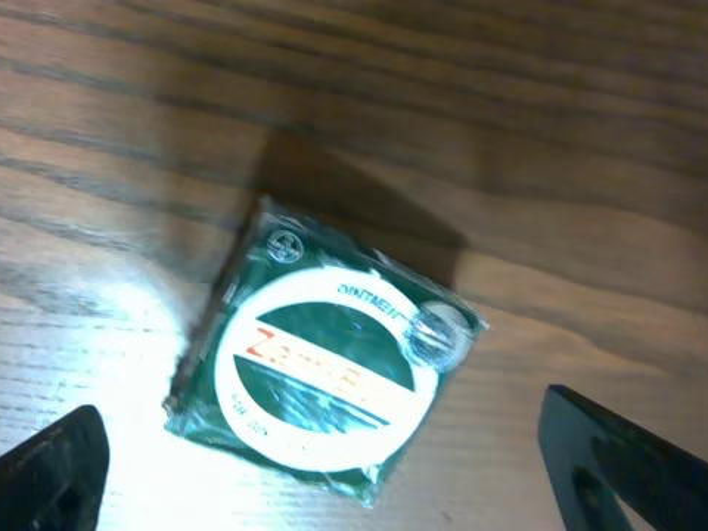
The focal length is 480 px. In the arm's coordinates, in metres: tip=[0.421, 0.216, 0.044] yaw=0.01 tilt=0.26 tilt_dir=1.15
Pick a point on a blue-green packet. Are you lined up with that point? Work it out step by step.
Blue-green packet: at (335, 338)
Where the gripper would land: (298, 384)
Offset right in the image ≈ 0.009 m
Offset up in the image ≈ 0.012 m
Image right, in the arm's axes = (cos(yaw), sin(yaw)) = (cos(0.01), sin(0.01)) = (1.000, 0.010)
Image up, in the arm's axes = (-sin(yaw), cos(yaw)) = (-0.010, 1.000)
Move = offset right · image right + offset up · image up = 0.009 · (1.000, 0.010) + 0.012 · (-0.010, 1.000) = (0.009, 0.012) m
Goal = tip + move = (0.421, 0.216) + (0.009, 0.012) = (0.430, 0.228) m
Length of the move = √(0.009² + 0.012²) = 0.015 m
Lined up (within 0.02 m)? 0.015 < 0.02, so yes
